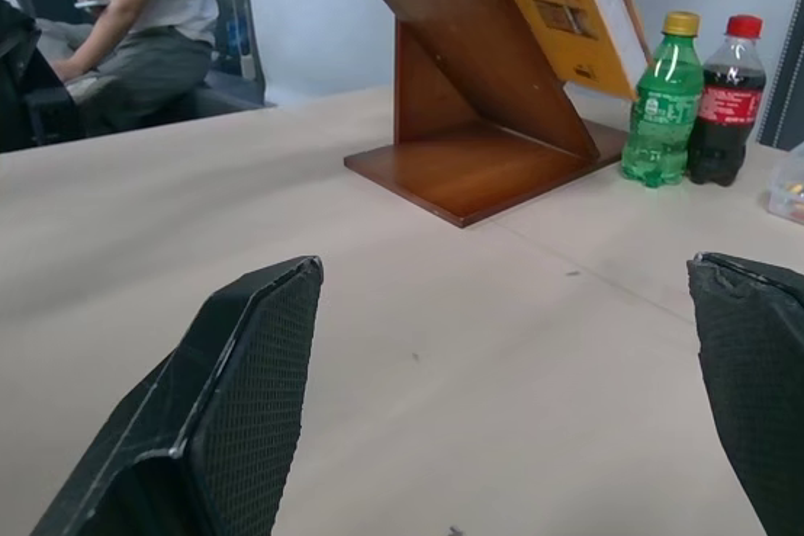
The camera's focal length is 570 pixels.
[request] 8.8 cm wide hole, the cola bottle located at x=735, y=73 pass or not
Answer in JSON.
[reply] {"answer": true}
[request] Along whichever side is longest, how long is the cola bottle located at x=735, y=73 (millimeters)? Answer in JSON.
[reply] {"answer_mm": 156}
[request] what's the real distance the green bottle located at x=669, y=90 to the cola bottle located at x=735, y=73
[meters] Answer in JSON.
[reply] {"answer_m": 0.067}
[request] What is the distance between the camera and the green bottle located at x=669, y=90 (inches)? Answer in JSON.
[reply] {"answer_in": 20.4}
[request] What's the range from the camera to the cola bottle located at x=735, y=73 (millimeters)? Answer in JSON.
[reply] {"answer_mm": 525}
